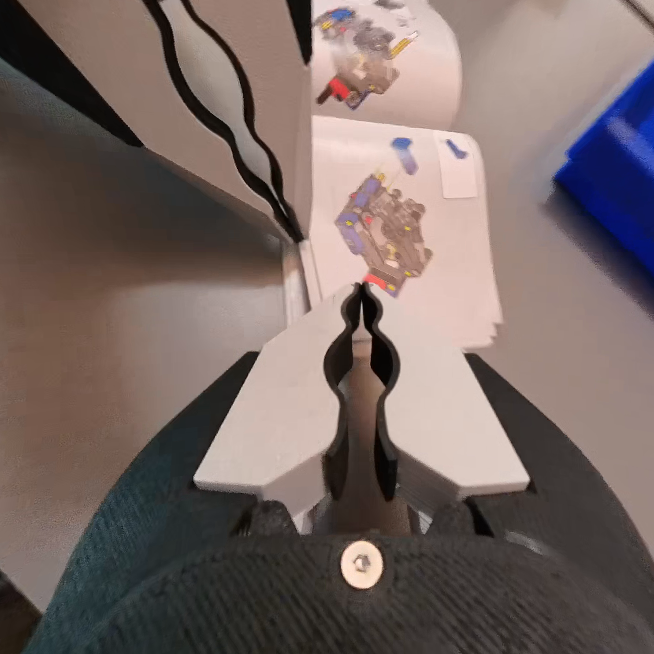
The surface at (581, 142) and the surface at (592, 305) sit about 9.3 centimeters from each other.
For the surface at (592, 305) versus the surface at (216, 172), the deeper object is the surface at (592, 305).
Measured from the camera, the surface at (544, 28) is 26.7 centimeters away.
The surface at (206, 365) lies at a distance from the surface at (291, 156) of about 8.7 centimeters.
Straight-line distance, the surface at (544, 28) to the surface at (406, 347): 34.2 centimeters.
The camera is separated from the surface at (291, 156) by 12.5 centimeters.
